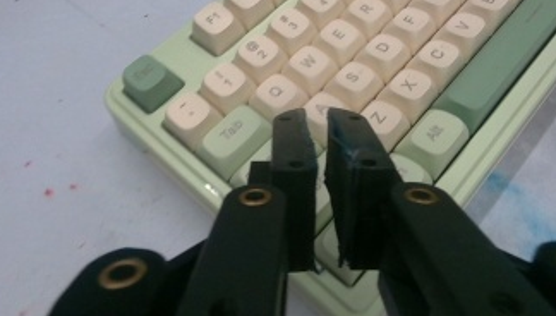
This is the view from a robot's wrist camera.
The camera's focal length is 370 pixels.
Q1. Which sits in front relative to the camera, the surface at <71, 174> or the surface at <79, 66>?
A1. The surface at <71, 174> sits closer.

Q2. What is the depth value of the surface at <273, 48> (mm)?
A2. It's 152 mm away.

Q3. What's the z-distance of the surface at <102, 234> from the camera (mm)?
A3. It's 162 mm away.

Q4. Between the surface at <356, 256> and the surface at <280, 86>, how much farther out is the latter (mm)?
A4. Roughly 59 mm farther from the camera.

